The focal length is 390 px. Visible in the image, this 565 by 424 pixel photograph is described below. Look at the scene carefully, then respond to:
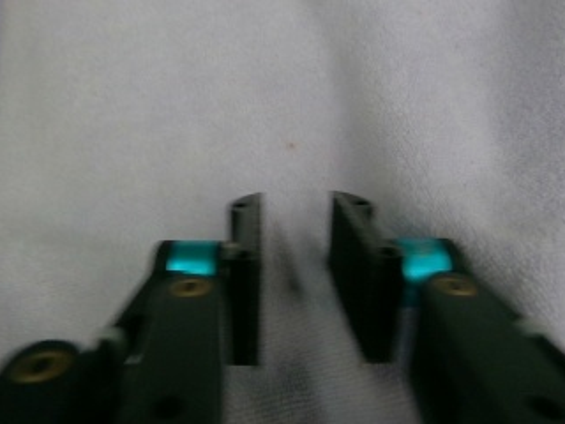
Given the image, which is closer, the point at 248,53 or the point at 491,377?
the point at 491,377

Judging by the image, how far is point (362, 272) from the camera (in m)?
0.084

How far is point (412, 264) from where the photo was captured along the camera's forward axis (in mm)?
80

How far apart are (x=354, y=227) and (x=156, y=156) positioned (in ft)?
0.334

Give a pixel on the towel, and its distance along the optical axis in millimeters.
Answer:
[193,115], 162 millimeters

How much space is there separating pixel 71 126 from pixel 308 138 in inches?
4.06

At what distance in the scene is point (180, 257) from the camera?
0.265ft

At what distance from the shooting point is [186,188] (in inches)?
6.02

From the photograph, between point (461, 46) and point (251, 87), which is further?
point (251, 87)

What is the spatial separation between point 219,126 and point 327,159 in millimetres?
48

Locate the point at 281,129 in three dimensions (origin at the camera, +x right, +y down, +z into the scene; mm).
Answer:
(-1, -34, 157)

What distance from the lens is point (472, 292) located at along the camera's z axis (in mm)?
71

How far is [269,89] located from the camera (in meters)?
0.163

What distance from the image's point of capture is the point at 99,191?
154 millimetres

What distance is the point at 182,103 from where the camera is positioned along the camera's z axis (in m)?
0.164

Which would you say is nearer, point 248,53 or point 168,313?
point 168,313

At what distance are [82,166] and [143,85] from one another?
0.147 feet

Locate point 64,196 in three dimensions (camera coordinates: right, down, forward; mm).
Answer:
(-90, -6, 152)
